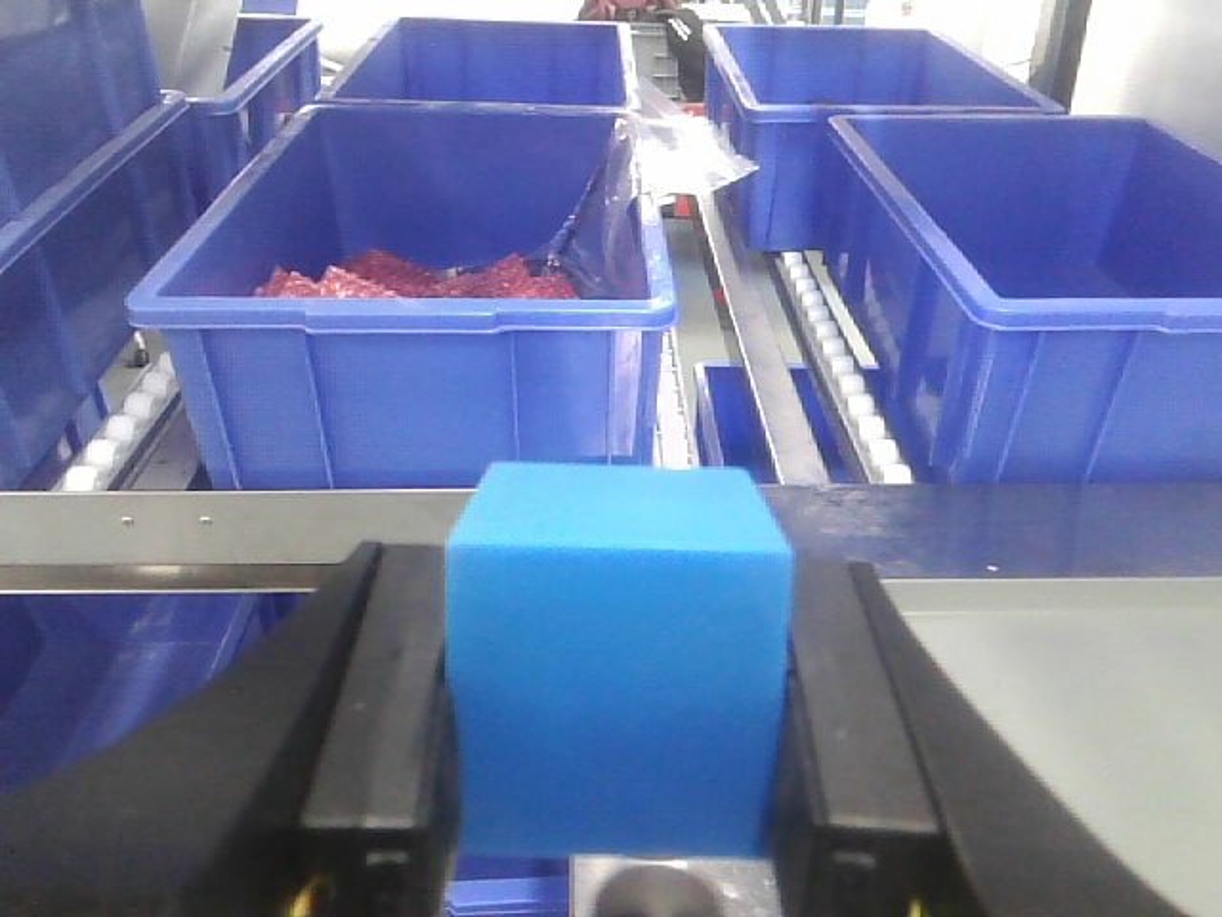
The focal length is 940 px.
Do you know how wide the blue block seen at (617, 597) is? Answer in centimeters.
About 3.3 cm

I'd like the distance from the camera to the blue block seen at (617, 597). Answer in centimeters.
About 9.0 cm

